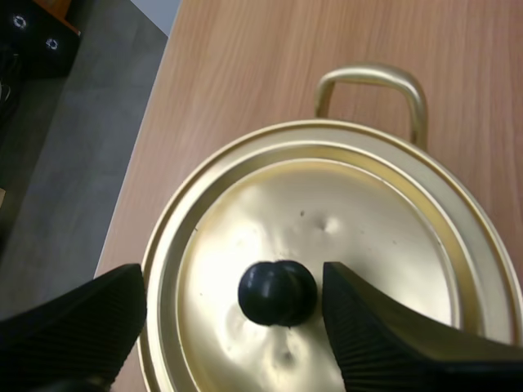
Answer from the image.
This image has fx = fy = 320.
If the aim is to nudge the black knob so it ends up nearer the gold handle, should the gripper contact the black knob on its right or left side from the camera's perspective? left
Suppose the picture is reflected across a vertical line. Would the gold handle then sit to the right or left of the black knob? left
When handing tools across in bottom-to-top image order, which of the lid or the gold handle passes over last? the gold handle
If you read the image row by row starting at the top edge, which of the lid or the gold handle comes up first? the gold handle
